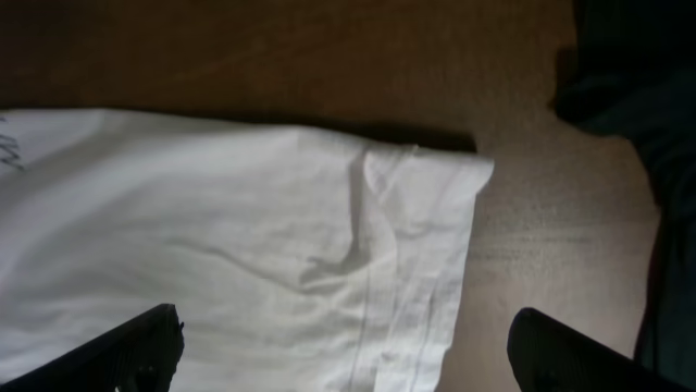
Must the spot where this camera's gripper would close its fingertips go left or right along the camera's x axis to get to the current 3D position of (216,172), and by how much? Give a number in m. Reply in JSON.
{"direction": "left", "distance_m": 0.082}

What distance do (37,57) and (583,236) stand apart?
366 millimetres

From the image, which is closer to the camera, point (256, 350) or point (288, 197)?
point (288, 197)

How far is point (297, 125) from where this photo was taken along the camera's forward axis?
0.216 meters

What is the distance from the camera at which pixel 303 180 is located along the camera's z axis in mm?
228

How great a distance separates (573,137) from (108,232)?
31.7 centimetres

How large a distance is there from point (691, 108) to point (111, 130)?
1.138ft

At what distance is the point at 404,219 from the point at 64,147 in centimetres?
22.6

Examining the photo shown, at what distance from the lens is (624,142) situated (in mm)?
218

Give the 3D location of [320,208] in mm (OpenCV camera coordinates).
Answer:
(-16, 9, 235)

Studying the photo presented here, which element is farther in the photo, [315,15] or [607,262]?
[607,262]

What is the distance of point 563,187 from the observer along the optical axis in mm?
230

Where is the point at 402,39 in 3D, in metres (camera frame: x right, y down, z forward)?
(0.033, -0.088, 0.200)

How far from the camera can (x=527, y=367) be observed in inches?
3.39

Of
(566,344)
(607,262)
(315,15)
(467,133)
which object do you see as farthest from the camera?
(607,262)

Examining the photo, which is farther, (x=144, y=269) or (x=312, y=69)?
(x=144, y=269)

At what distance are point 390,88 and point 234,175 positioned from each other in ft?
0.369

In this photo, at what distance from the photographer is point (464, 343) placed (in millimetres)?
278

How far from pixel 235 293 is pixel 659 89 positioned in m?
0.297

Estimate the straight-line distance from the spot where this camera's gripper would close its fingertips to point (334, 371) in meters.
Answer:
0.219

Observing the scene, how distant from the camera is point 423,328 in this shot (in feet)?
0.879

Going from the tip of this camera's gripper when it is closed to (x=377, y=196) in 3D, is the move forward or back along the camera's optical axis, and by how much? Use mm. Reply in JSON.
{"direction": "forward", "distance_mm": 133}

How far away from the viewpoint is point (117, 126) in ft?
0.721

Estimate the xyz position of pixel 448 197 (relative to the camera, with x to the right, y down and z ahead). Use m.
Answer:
(0.067, 0.002, 0.229)

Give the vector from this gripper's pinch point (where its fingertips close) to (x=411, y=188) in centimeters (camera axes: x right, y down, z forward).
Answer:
(4.3, -3.9, 13.0)

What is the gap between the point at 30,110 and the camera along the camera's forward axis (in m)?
0.218

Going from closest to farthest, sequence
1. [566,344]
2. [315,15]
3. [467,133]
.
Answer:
[566,344] < [315,15] < [467,133]
